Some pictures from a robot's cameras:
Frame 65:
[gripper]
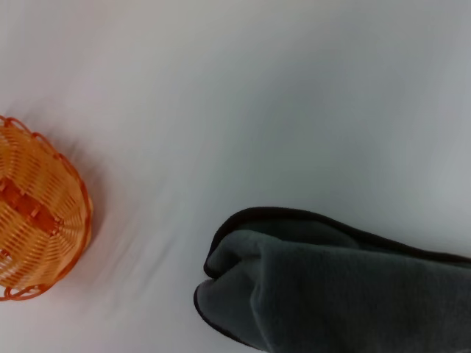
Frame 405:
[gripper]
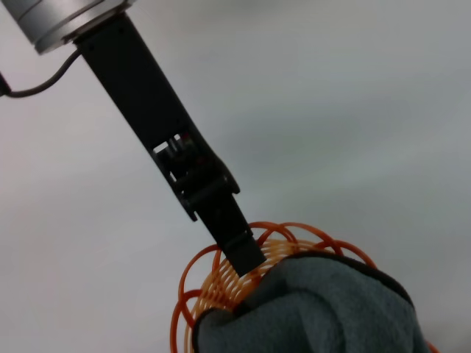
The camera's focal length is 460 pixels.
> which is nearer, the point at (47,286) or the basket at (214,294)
the basket at (214,294)
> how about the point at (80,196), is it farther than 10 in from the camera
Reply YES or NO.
YES
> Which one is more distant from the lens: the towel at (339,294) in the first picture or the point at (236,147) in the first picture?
the point at (236,147) in the first picture
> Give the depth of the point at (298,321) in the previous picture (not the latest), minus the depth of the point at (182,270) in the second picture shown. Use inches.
-4.6 in
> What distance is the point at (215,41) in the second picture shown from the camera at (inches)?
about 16.1 in
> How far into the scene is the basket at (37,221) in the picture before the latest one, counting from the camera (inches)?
about 13.4 in
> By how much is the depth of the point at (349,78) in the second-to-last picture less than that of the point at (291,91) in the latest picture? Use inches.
2.1 in
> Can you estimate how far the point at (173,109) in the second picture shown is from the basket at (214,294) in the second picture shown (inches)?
about 3.8 in
